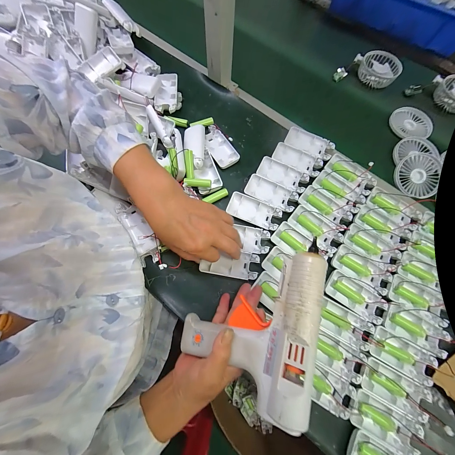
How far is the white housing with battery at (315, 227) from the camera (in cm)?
36.6
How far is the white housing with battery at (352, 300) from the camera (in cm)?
33.2
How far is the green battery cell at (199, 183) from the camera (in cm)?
37.3
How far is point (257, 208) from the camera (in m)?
0.362
